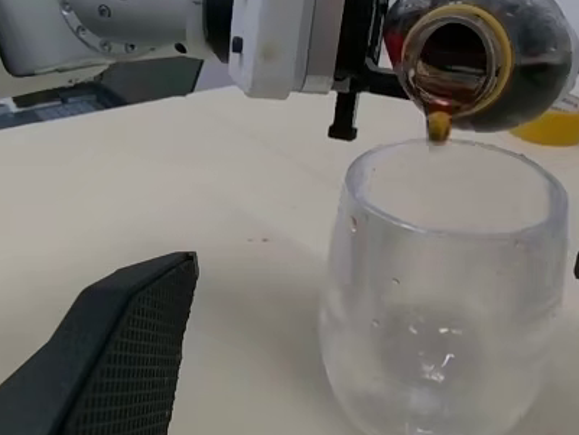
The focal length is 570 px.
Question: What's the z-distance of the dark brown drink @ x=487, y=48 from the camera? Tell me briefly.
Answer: Approximately 16.2 cm.

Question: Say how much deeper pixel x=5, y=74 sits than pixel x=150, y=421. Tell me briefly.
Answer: 18.3 cm behind.

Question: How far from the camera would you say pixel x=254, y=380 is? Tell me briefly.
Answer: Roughly 31.9 cm.

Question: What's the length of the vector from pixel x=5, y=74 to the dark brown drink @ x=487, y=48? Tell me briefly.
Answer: Around 21.1 cm.

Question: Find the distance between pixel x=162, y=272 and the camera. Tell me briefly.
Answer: The camera is 8.9 cm from pixel x=162, y=272.

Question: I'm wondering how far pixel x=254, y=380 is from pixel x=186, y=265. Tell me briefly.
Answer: approx 23.5 cm

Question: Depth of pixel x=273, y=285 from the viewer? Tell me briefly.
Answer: Estimated at 39.2 cm.

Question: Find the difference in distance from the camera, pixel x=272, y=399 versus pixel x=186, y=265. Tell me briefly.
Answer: 20.8 cm.

